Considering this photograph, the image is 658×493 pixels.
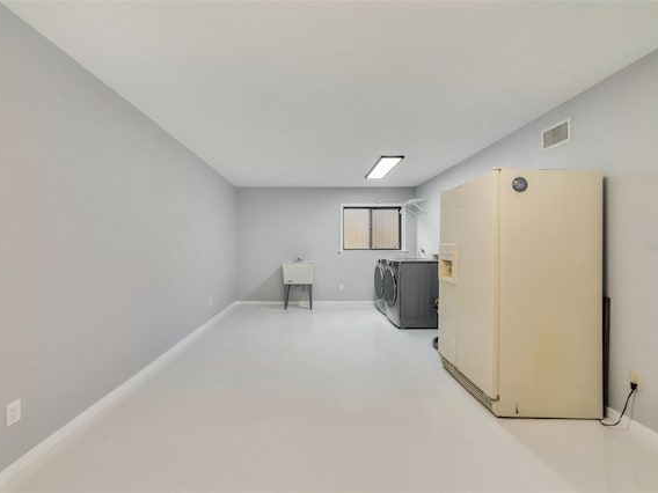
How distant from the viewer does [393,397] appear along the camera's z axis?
2.23 meters

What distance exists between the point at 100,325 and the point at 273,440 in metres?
1.44

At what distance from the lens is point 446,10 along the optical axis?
1386 mm

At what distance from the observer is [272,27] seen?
1447 millimetres

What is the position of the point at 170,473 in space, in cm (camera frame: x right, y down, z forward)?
(-82, 117, 142)

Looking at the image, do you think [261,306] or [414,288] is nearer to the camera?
[414,288]

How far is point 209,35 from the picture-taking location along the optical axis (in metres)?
1.49

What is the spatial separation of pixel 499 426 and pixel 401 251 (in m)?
4.04

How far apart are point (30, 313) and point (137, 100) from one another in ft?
5.59

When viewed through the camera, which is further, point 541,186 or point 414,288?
point 414,288

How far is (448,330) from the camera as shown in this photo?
8.89 feet

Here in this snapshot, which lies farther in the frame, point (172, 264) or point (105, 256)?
point (172, 264)

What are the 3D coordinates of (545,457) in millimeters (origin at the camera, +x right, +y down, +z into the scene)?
(1198, 1180, 1636)

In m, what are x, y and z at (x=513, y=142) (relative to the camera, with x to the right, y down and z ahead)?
(1.85, -1.04, 2.94)

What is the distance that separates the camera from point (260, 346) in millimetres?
3315

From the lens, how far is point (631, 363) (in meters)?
1.88

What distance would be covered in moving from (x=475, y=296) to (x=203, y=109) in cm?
268

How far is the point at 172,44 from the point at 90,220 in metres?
1.25

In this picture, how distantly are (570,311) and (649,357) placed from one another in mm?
410

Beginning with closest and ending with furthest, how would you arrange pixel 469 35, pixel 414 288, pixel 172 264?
pixel 469 35, pixel 172 264, pixel 414 288

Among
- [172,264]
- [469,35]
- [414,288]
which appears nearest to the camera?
[469,35]

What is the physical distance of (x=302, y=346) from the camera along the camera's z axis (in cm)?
334

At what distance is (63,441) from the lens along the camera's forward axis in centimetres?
160
